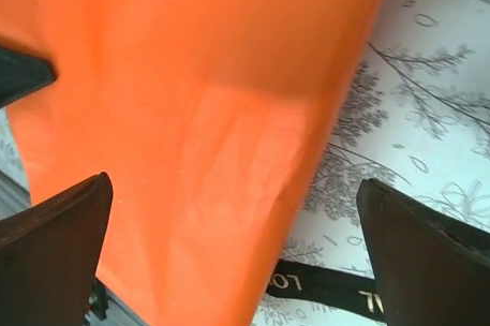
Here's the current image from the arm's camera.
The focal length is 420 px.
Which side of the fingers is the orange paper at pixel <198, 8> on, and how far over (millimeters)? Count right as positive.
-14

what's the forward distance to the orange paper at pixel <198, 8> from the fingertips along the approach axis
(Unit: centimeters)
6.7

